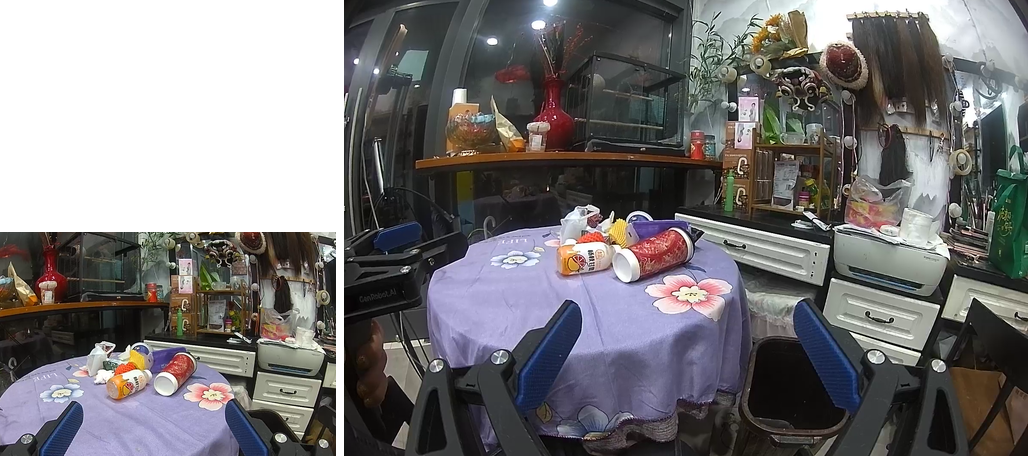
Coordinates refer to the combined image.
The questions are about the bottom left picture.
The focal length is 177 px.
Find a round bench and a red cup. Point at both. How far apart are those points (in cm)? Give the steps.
Round bench: pixel (125, 431), depth ~ 31.5 cm
Red cup: pixel (177, 372), depth ~ 47.4 cm
Offset across the image ~ 15.3 cm
Depth offset = 47.4 - 31.5 = 15.9 cm
Total distance = sqrt(offset across the image**2 + depth offset**2) = sqrt(15.3**2 + 15.9**2) = 22.1 cm
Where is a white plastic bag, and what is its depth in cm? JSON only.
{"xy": [97, 357], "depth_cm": 59.7}
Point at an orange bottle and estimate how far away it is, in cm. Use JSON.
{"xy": [129, 384], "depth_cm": 44.5}
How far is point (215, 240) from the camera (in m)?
1.051
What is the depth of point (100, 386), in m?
0.523
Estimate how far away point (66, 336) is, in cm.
202.6
